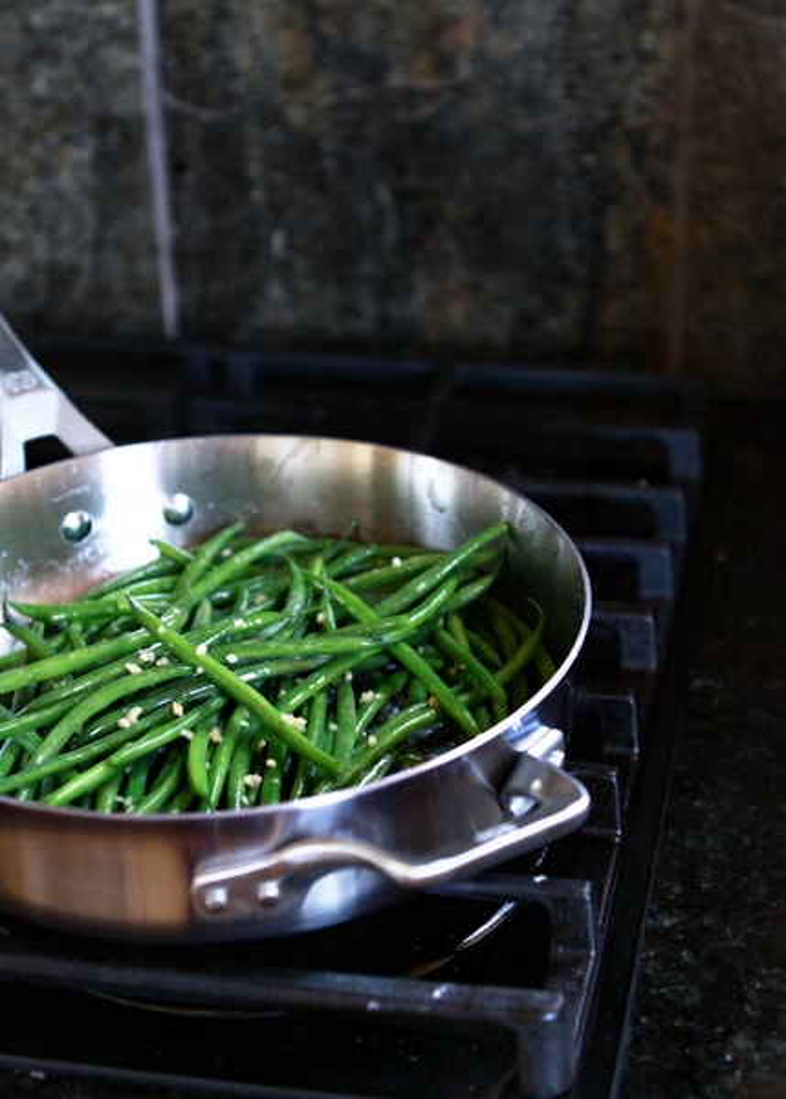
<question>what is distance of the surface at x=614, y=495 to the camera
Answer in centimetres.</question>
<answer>114.3 centimetres</answer>
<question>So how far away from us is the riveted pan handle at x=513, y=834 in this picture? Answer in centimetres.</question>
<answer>81.7 centimetres</answer>
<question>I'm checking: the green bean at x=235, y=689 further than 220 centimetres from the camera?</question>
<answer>no</answer>
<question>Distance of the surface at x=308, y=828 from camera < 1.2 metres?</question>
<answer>yes</answer>
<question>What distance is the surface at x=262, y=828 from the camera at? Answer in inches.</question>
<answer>32.1 inches</answer>
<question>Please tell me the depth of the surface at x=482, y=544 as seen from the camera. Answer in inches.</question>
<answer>41.1 inches</answer>
